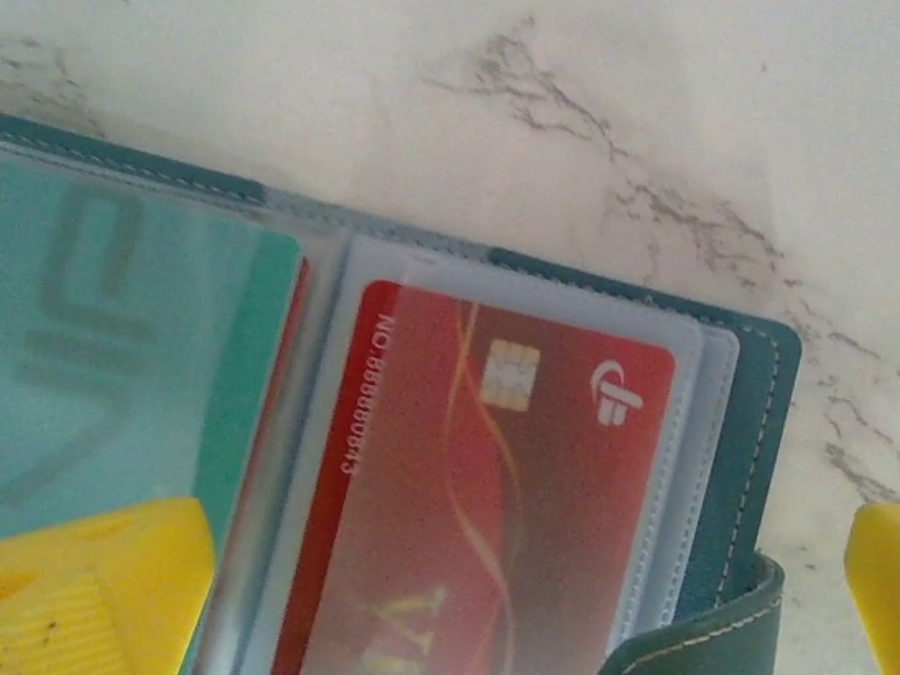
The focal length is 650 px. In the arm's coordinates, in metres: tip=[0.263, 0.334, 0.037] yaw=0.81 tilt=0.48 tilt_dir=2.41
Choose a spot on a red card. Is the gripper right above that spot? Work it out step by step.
Red card: pixel (479, 496)
Going straight down, the gripper lands at: (532, 507)
Gap right in the image ≈ -0.008 m
Gap up in the image ≈ 0.002 m
Image right, in the arm's axes = (cos(yaw), sin(yaw)) = (cos(0.81), sin(0.81)) = (0.689, 0.724)
Image up, in the arm's axes = (-sin(yaw), cos(yaw)) = (-0.724, 0.689)
Move = gap right * image right + gap up * image up = -0.008 * (0.689, 0.724) + 0.002 * (-0.724, 0.689) = (-0.007, -0.004) m
New position = tip + move = (0.263, 0.334) + (-0.007, -0.004) = (0.256, 0.330) m
Length of the move = sqrt((-0.007)^2 + (-0.004)^2) = 0.008 m
Lined up (within 0.02 m)? 0.008 < 0.02, so yes
